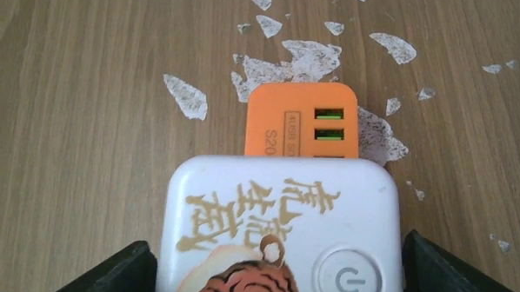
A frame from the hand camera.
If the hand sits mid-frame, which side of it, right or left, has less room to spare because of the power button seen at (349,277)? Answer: right
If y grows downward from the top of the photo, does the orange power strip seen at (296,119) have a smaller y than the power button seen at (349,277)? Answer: yes
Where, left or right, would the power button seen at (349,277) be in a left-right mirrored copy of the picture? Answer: left
